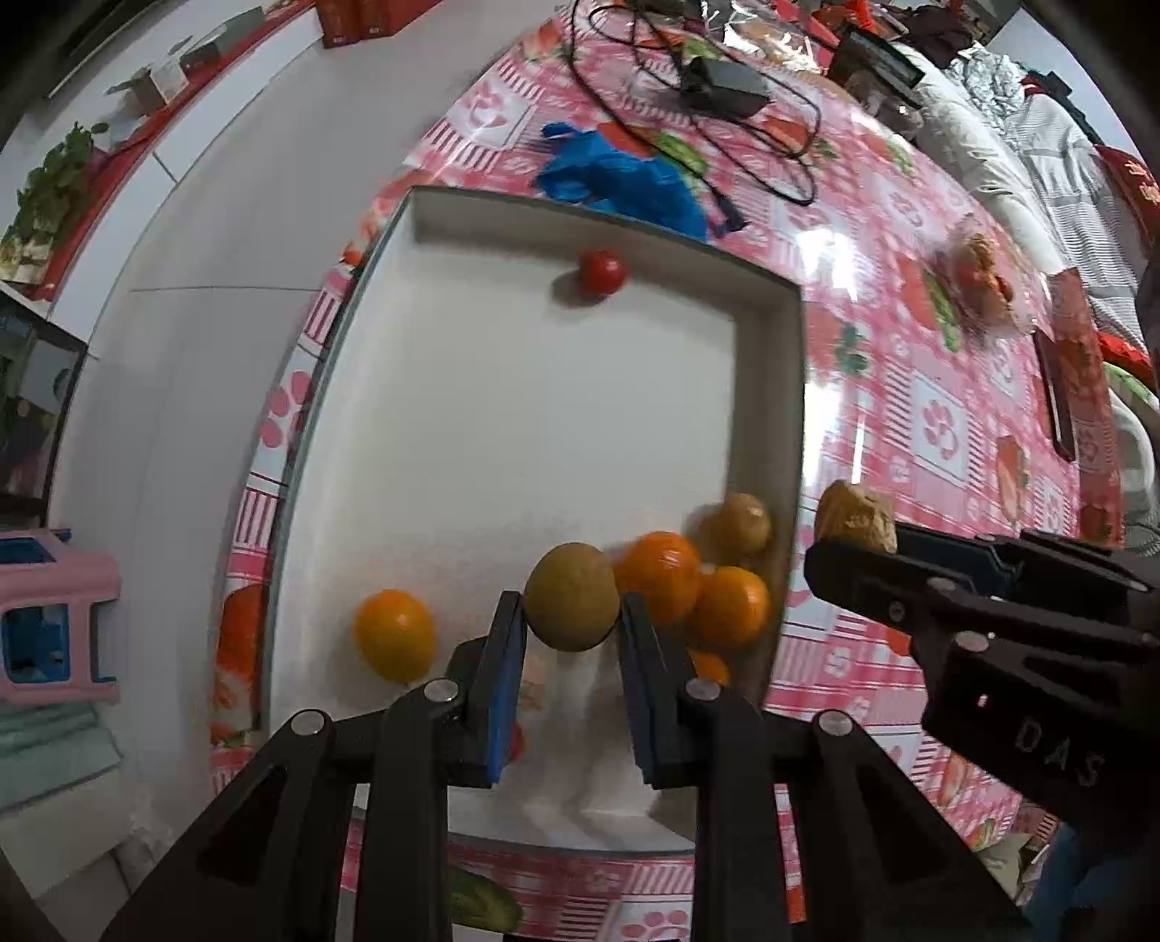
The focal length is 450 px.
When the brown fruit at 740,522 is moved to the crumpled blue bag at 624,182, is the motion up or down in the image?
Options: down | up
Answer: up
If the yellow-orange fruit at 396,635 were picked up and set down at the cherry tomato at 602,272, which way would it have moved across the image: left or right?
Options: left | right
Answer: right
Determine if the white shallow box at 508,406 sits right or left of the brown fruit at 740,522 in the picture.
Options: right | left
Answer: left
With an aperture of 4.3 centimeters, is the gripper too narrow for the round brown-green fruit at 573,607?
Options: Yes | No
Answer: No
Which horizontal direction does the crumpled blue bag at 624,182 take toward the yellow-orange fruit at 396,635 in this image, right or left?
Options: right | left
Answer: left
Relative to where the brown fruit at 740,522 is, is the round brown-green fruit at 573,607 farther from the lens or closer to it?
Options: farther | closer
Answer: closer
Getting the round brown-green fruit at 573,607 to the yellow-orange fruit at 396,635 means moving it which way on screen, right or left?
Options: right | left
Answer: left
